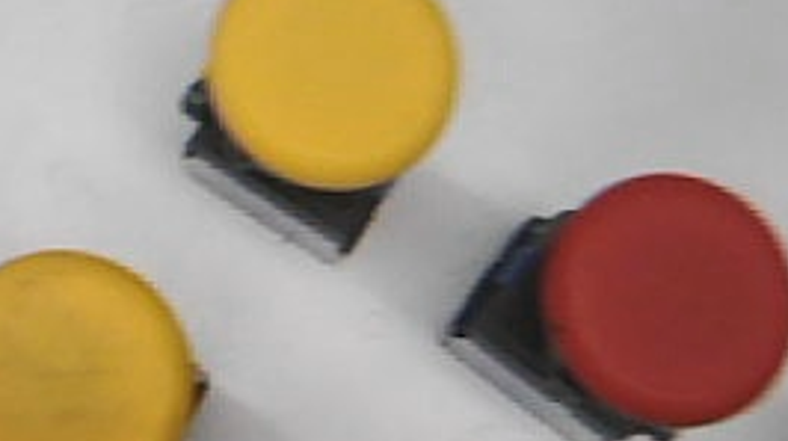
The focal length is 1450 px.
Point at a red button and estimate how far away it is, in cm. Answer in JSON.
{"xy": [668, 285], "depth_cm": 21.5}
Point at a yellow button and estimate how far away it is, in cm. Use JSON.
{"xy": [330, 78], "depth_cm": 21.5}
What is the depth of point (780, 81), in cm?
29.9
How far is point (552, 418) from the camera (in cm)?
27.4
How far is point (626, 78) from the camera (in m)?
0.297
